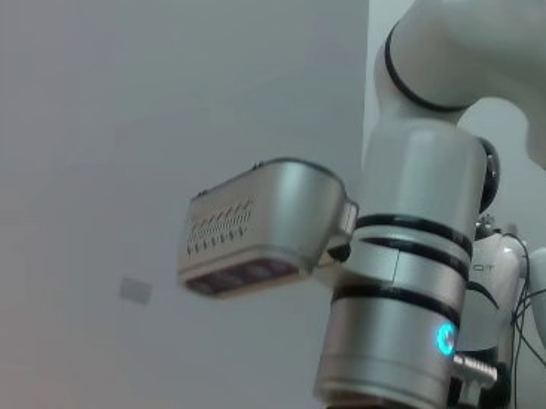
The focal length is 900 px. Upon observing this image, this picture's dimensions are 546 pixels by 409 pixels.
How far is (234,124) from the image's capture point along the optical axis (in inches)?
33.97

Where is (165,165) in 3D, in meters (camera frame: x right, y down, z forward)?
(-0.103, -0.037, 0.865)

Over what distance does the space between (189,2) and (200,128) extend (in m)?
0.127

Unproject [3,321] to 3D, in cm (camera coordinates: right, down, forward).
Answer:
(-26.1, 11.4, 86.1)

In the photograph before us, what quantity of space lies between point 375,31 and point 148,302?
217.6 centimetres

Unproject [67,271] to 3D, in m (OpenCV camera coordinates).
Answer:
(-0.198, 0.065, 0.862)

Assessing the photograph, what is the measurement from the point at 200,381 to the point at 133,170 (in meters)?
0.212

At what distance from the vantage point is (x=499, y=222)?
9.202 ft

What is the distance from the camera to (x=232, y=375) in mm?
828

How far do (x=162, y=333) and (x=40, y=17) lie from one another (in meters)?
0.344

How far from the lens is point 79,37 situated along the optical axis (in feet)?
2.943

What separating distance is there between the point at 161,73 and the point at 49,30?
0.127m

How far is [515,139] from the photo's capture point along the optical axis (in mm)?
2812

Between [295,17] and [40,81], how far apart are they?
0.851 ft

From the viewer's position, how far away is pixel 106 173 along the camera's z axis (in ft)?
2.860

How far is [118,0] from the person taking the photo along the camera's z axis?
0.897 m

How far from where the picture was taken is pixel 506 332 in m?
2.404

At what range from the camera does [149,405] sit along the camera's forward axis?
0.833 meters
